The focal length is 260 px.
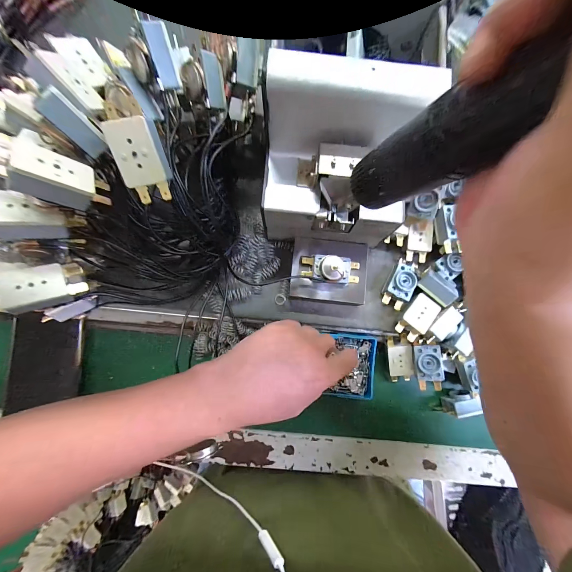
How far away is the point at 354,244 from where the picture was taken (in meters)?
0.280

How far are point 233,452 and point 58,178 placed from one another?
0.993 ft

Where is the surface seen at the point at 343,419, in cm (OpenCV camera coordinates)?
(7.1, 16.5, 31.2)

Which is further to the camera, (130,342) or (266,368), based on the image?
(130,342)

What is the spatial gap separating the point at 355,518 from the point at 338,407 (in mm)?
106

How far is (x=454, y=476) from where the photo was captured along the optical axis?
0.295m

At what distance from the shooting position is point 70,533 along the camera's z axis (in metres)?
0.521

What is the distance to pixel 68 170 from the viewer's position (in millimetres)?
169

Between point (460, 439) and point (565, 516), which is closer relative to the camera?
point (565, 516)

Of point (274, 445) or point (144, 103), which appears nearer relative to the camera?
point (144, 103)

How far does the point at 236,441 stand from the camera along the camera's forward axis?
297 millimetres

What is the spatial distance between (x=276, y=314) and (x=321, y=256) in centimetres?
8.2

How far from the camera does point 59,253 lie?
210 millimetres

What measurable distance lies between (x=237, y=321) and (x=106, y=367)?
6.65 inches

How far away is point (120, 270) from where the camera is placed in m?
0.253

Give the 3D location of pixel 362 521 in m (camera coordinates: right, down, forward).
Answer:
(0.080, 0.244, 0.259)

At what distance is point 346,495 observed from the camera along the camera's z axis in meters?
0.289

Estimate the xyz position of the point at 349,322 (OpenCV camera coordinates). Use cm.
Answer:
(7.3, 4.2, 29.4)

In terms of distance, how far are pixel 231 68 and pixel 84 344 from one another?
1.057 feet

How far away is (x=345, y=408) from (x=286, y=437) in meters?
0.079

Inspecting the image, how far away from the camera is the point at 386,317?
11.62 inches
